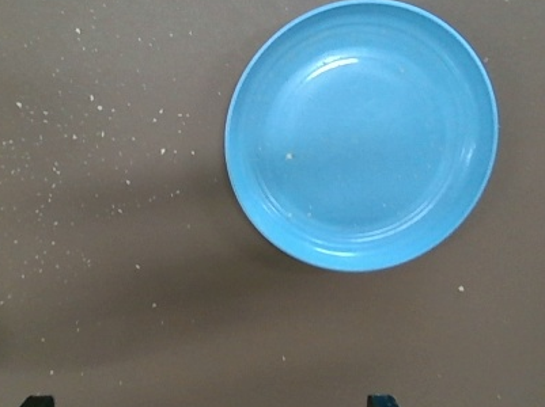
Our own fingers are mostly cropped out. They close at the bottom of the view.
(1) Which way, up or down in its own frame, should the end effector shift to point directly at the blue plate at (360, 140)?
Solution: Move the gripper up.
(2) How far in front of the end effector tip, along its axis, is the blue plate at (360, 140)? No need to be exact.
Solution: Still 24 cm.
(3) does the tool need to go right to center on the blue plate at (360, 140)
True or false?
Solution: true
